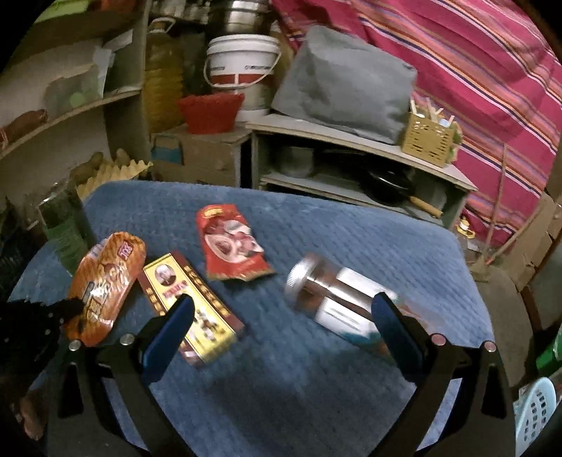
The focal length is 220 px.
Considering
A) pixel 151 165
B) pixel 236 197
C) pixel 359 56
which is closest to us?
pixel 236 197

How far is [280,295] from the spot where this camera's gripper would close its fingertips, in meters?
0.091

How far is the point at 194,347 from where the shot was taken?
0.477 ft

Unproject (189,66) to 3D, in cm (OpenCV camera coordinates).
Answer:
(-39.2, -69.8, 66.2)

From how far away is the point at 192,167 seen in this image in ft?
1.988

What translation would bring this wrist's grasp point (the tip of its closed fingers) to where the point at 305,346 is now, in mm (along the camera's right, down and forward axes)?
(20, 67, 45)

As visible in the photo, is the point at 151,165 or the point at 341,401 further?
the point at 151,165

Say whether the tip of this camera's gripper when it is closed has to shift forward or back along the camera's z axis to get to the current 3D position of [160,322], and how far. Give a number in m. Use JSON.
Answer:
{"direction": "back", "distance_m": 0.054}

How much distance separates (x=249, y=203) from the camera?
12.35 inches

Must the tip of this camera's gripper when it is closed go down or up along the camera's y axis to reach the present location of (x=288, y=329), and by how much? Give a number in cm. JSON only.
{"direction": "down", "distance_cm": 5.5}

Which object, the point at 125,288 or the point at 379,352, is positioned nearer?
the point at 379,352

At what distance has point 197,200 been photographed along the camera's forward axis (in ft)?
1.011

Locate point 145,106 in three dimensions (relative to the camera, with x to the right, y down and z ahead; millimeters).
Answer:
(-441, -400, 510)

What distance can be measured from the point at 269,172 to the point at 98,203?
596mm

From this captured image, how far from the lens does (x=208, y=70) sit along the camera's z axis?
2.252 ft

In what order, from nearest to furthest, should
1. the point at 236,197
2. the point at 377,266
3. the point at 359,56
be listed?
the point at 377,266 → the point at 236,197 → the point at 359,56

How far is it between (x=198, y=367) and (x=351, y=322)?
134 mm

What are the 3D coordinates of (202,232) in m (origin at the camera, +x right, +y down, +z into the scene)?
(-0.082, 0.002, 0.214)

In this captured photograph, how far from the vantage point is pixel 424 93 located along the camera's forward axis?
0.658 meters

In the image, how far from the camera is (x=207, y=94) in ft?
2.454

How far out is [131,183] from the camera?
0.341 metres

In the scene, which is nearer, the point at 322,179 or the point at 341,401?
the point at 341,401

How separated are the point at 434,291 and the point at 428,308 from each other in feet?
0.104

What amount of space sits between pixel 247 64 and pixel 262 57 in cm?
6.6

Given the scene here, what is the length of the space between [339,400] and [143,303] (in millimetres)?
210

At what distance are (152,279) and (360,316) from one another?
0.648 ft

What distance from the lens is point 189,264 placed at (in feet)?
0.756
